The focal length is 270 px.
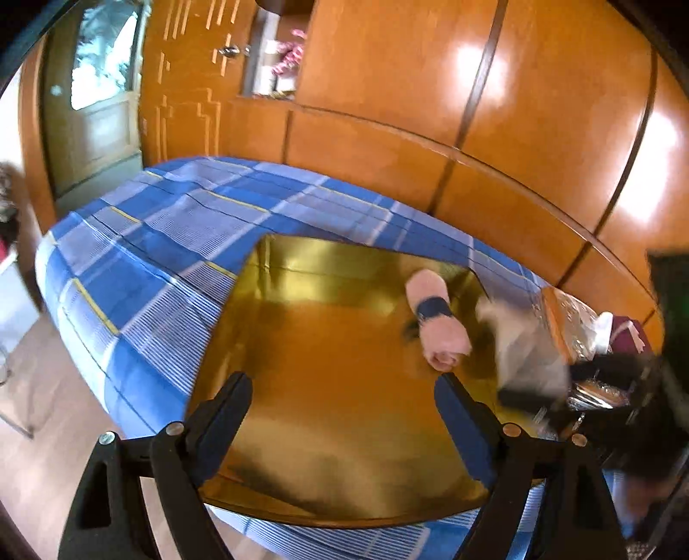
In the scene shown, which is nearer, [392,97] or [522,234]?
[392,97]

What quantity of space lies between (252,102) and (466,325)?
0.720 meters

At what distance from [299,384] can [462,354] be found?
0.541 feet

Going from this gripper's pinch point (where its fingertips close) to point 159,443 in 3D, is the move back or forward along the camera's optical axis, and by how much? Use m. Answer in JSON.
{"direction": "back", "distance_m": 0.073}

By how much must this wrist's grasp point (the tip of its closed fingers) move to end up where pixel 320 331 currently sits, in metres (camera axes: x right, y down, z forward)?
(-0.022, -0.003, 0.142)

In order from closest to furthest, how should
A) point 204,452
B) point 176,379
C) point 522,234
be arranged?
point 204,452 < point 176,379 < point 522,234

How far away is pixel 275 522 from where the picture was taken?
10.6 cm

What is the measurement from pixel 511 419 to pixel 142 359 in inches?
14.36

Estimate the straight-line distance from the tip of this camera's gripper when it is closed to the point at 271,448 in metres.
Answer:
0.113

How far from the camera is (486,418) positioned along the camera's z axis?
0.245 feet

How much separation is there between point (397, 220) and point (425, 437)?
38.4cm

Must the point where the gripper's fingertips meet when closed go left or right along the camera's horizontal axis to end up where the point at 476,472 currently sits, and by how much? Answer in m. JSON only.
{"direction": "right", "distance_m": 0.043}

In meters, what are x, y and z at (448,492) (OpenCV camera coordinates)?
(0.093, 0.167, 0.173)

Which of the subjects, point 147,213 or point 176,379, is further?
point 147,213

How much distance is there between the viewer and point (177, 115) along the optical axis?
3.157ft

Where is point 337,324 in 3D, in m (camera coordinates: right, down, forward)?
(-0.004, 0.025, 0.284)

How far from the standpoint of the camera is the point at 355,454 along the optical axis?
192 millimetres

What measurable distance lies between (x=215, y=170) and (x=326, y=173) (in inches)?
10.79

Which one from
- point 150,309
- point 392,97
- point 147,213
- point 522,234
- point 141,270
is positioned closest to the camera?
point 150,309

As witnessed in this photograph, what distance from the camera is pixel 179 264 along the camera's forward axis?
0.967 ft

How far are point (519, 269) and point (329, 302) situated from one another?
1.432 feet

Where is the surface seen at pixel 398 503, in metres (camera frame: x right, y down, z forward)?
(0.045, 0.163, 0.164)

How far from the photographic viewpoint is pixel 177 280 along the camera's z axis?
0.896 ft

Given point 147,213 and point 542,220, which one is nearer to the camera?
point 147,213

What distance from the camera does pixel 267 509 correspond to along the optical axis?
14.6 cm

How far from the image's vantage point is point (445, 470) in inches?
7.41

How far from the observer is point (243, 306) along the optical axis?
25.3 cm
